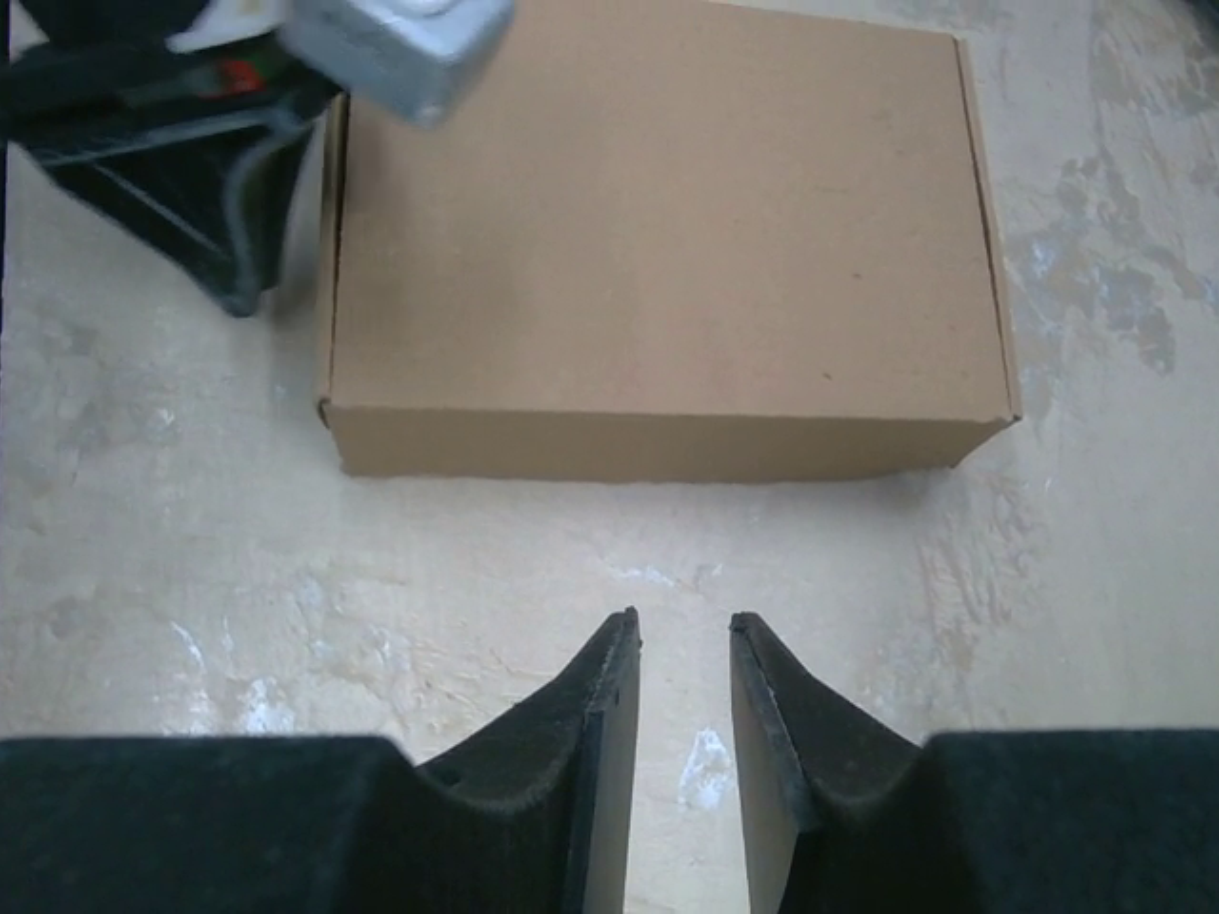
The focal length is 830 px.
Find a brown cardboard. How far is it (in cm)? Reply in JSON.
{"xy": [661, 280], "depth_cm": 30.6}
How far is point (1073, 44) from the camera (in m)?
0.467
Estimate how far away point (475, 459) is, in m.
0.319
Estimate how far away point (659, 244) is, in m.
0.309
